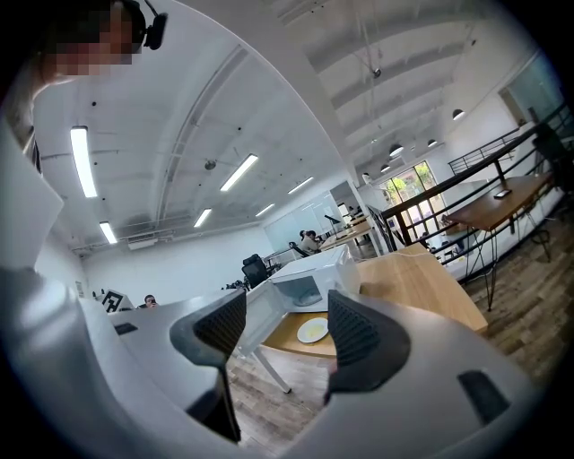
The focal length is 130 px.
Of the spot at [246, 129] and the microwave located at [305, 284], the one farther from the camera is the spot at [246, 129].
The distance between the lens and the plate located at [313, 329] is 1.7ft.
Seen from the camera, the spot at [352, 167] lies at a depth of 10.8ft.
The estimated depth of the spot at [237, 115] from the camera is 6.9ft.
